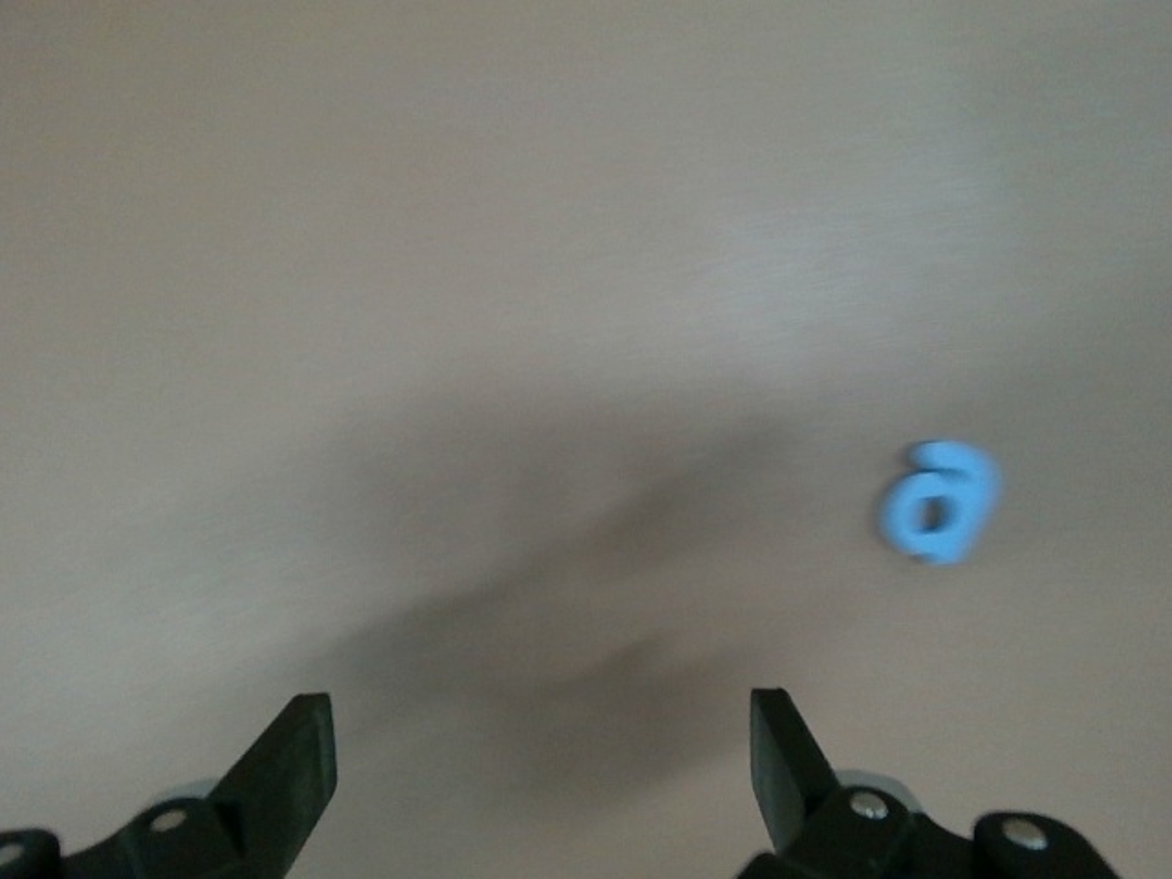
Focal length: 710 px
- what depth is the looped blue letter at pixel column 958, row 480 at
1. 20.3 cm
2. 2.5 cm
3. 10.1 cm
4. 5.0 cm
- 1.
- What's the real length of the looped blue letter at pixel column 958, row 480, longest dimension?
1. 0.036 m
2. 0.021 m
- 1.
